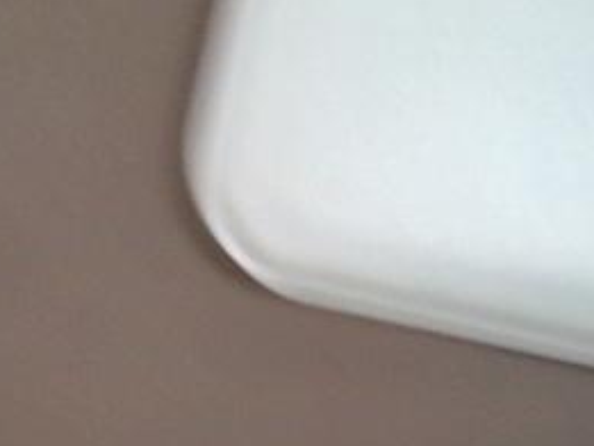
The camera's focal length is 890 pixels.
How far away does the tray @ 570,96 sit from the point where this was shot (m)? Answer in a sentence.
The distance between the lens and the tray @ 570,96 is 0.251 m.
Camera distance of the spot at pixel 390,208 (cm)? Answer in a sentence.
From the lens, the spot at pixel 390,208 is about 24.3 cm away.
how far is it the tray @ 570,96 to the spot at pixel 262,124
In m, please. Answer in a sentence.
The straight-line distance between the tray @ 570,96 and the spot at pixel 262,124 is 0.081 m.
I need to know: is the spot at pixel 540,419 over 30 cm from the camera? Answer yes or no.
No.
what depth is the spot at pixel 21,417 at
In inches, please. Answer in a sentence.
Along the camera's viewing axis, the spot at pixel 21,417 is 9.1 in out.
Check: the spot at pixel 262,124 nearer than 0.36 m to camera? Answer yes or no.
Yes.
